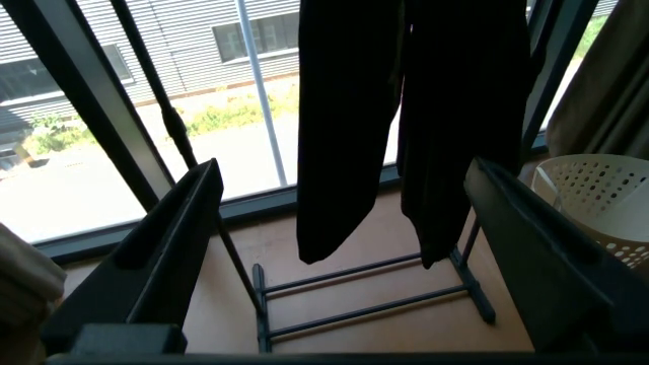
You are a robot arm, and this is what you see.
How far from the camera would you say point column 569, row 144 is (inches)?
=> roughly 52.5 in
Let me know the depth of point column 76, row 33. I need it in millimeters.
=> roughly 886 mm
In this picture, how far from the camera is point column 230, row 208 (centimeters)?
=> roughly 146.5 cm
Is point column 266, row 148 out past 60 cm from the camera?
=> yes
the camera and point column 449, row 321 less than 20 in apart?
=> no
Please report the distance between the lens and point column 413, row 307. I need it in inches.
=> roughly 44.4 in
